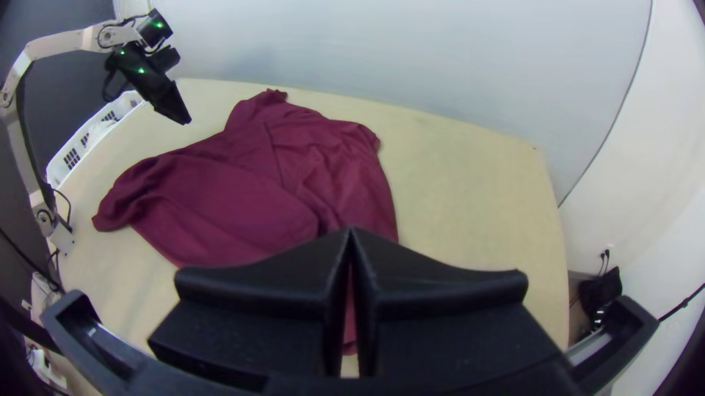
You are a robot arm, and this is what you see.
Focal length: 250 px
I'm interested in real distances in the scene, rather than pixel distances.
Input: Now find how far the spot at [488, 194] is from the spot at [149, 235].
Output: The distance separating the spot at [149, 235] and the spot at [488, 194] is roughly 59.1cm.
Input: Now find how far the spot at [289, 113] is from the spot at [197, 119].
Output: The distance separating the spot at [197, 119] and the spot at [289, 113] is roughly 25.7cm.
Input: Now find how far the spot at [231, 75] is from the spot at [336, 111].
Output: The distance separating the spot at [336, 111] and the spot at [231, 75] is roughly 56.4cm.
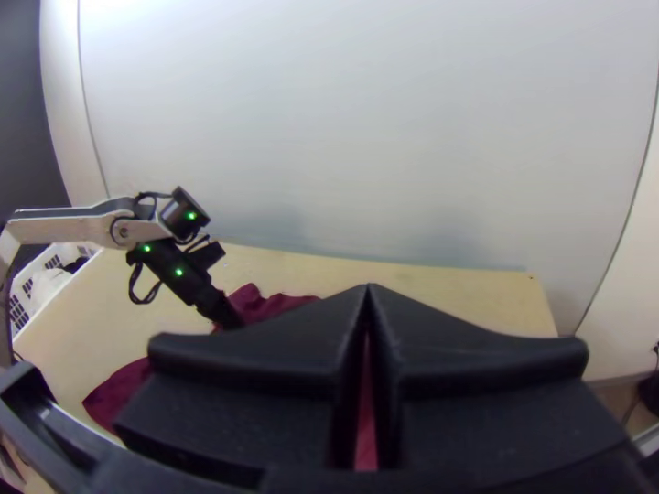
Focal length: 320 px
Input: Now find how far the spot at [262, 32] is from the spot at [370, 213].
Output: The distance separating the spot at [370, 213] and the spot at [262, 32] is roughly 52.1cm.
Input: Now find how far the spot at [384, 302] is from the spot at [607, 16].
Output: The distance separating the spot at [607, 16] and the spot at [384, 302] is roughly 77.0cm.
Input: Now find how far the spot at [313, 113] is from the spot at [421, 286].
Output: The distance separating the spot at [421, 286] and the spot at [313, 113] is roughly 45.3cm.
